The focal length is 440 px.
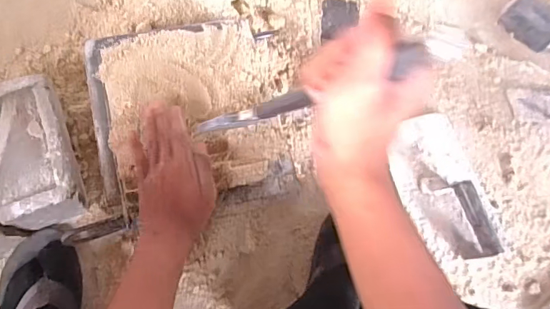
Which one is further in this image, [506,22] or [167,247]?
[506,22]

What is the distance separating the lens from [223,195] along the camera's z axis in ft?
2.11

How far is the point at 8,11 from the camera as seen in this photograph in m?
0.67

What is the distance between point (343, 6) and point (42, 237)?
2.082 feet

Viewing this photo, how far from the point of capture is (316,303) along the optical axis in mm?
545

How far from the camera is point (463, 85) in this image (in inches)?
32.57

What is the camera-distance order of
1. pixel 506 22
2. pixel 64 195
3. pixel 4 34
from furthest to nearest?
pixel 506 22 > pixel 4 34 > pixel 64 195

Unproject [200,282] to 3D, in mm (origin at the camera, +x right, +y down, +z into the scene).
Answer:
(-110, 181, 628)

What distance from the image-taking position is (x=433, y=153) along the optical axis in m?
0.76

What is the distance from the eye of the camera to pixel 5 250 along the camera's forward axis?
0.57m

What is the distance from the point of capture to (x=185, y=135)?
0.51 metres

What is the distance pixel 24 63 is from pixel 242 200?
0.42m

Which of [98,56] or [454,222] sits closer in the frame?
[98,56]

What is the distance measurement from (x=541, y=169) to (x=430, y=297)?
592 mm

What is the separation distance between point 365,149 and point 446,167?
0.51 metres

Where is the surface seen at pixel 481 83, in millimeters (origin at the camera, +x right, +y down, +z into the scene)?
(350, -127, 836)

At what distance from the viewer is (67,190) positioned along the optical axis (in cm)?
52.5

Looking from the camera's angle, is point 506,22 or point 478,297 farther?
point 506,22

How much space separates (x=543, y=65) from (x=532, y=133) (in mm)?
147

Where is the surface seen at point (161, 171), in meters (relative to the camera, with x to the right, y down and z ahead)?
(-0.131, 0.020, 0.489)

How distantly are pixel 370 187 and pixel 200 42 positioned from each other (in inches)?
14.90

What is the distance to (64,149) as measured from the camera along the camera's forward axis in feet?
1.78

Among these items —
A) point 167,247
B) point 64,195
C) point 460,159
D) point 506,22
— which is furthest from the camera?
point 506,22
